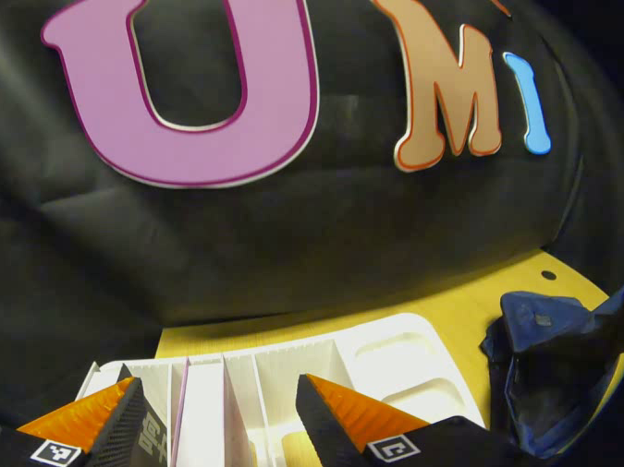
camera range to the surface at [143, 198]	31.7 centimeters
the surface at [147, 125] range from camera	26.9 centimeters
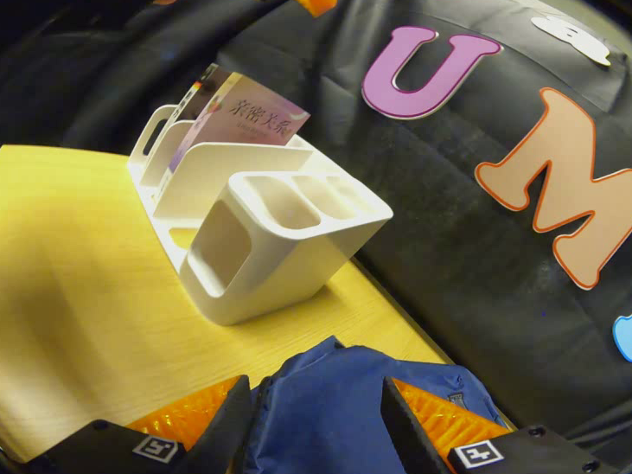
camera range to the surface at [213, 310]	27.5 centimeters
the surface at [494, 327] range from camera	48.9 centimeters
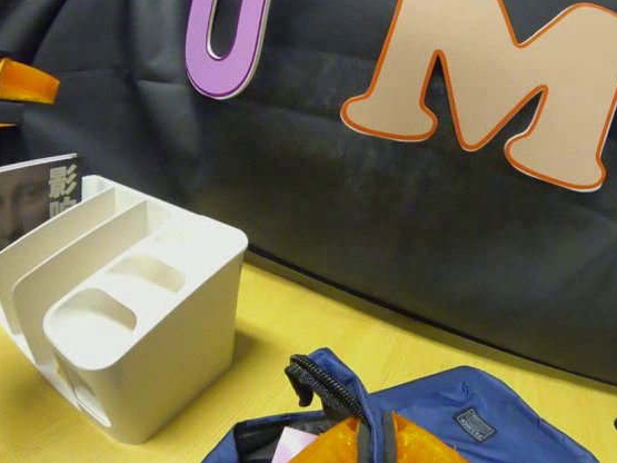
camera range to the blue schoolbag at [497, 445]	28.2 centimeters
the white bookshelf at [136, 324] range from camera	27.0 centimeters
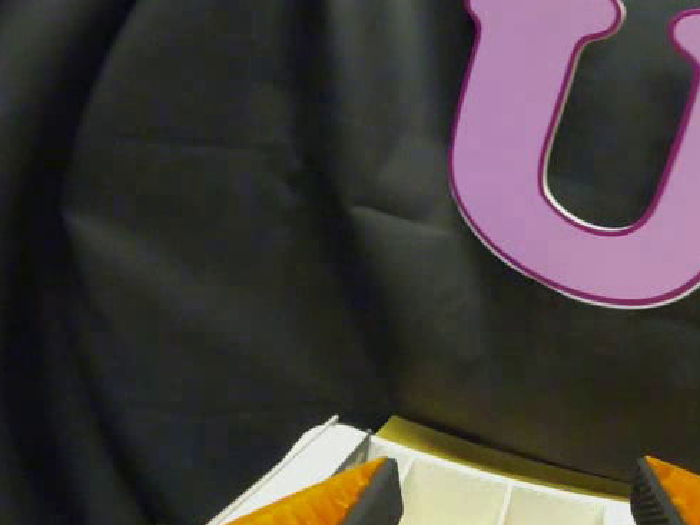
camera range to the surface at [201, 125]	46.5 centimeters
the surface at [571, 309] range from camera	39.6 centimeters
